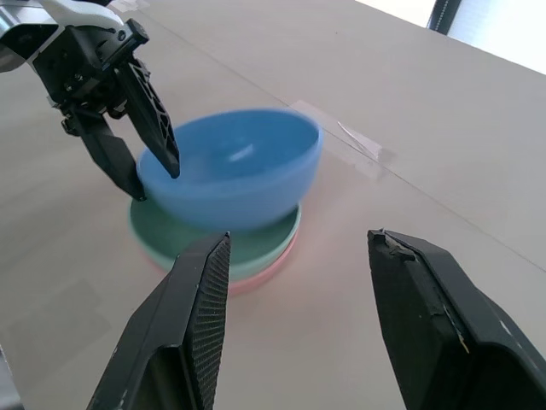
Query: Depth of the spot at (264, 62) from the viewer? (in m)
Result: 0.533 metres
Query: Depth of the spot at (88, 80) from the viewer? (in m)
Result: 0.206 metres
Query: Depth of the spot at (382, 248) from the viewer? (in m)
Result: 0.090 metres
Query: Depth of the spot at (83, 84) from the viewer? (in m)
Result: 0.208 metres
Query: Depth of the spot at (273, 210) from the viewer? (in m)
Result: 0.227 metres
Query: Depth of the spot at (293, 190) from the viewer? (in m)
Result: 0.231 metres
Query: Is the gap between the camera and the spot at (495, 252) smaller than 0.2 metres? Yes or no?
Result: No
